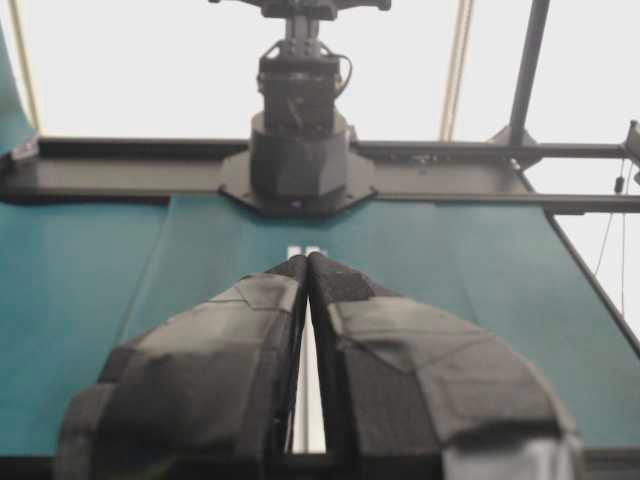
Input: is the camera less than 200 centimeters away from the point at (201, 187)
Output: yes
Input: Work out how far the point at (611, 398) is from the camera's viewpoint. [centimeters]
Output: The point at (611, 398) sits 48.6 centimeters from the camera.
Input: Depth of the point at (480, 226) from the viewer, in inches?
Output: The depth of the point at (480, 226) is 28.1 inches.
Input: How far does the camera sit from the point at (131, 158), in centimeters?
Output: The distance from the camera to the point at (131, 158) is 88.2 centimeters.
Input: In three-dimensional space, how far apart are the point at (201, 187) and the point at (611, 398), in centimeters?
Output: Measured point to point, the point at (201, 187) and the point at (611, 398) are 51.7 centimeters apart.
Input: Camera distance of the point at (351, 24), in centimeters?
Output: The camera is separated from the point at (351, 24) by 125.4 centimeters.
